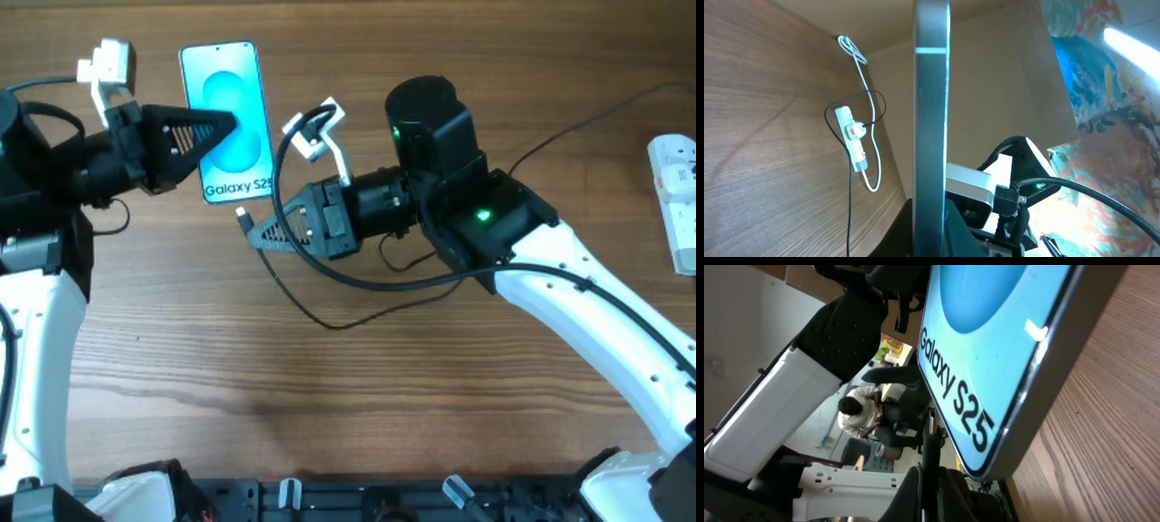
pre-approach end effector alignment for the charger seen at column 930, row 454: right: 0.0 inches and up: 0.6 inches
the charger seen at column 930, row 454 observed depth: 3.4 inches
